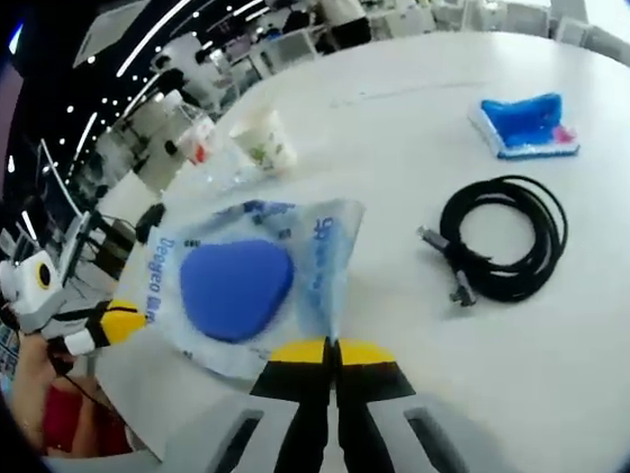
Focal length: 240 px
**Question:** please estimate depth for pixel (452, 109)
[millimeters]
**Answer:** ~249 mm

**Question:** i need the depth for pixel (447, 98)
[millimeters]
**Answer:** ~270 mm

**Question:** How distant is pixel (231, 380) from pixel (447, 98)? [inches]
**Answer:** ~17.0 in

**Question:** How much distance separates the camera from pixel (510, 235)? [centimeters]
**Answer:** ~13.7 cm

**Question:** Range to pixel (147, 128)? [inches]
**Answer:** ~142.5 in

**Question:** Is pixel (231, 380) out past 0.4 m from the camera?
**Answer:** no

